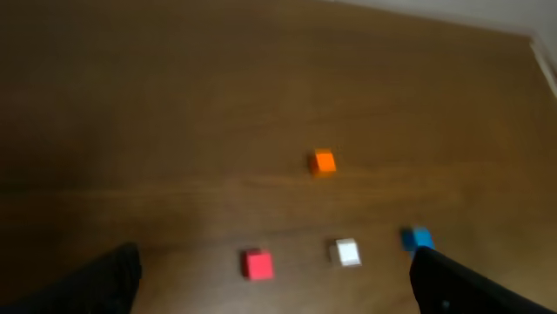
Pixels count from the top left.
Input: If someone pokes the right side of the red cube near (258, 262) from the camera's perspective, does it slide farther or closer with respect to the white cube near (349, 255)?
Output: farther
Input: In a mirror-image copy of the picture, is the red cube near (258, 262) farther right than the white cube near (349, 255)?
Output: yes
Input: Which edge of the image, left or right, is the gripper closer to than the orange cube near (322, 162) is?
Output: left
